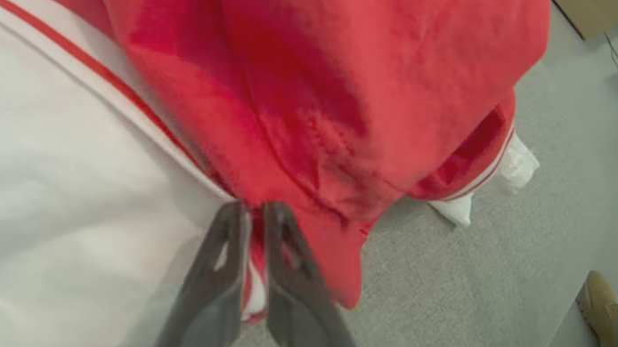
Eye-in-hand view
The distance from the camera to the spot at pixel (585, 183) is 451 millimeters.
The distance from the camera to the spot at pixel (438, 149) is 130 millimeters.
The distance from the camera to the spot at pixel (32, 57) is 107 millimeters.
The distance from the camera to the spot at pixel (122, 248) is 110 millimeters.
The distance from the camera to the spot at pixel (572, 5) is 2617 millimeters.
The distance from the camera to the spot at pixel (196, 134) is 107 millimeters.
